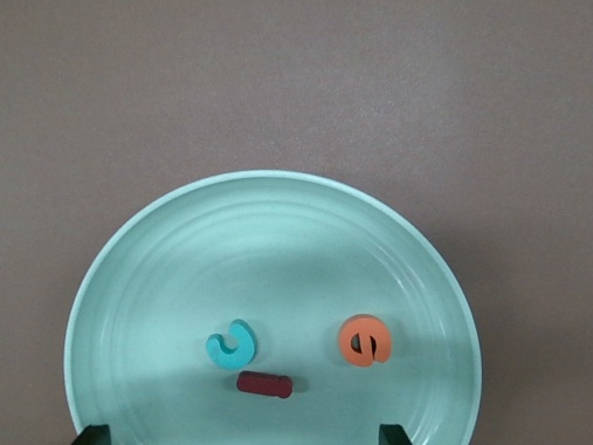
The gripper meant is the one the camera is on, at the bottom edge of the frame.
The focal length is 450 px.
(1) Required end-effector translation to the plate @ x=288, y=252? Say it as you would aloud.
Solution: right one inch, up two inches and forward three inches
